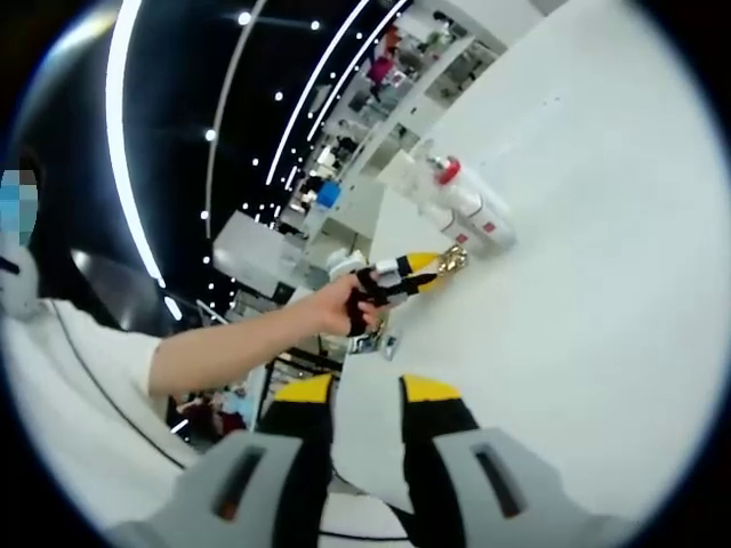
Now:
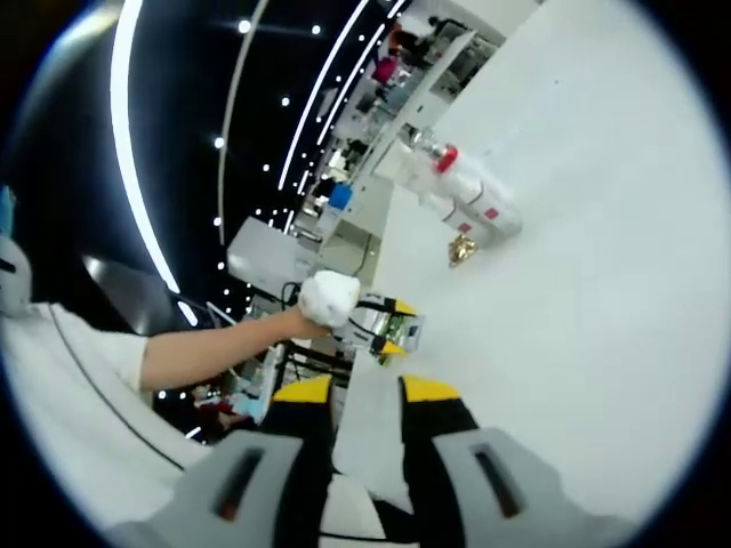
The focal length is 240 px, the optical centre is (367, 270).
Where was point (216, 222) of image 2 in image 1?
[203, 215]
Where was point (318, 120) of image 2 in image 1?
[309, 116]
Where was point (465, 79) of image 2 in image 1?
[461, 83]
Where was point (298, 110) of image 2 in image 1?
[291, 105]
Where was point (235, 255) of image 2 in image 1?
[221, 249]
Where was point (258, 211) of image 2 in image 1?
[245, 206]
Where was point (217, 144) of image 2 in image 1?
[208, 136]
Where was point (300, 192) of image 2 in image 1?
[288, 187]
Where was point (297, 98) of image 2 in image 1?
[290, 93]
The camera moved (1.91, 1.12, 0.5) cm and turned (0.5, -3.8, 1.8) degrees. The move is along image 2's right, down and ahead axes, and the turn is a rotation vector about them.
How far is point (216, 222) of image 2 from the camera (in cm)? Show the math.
In image 1: (203, 215)
Lens distortion: too large to triangulate
Depth ≈ 349.2 cm
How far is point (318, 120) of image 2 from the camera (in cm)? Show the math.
In image 1: (309, 116)
Lens distortion: too large to triangulate
Depth ≈ 500.3 cm
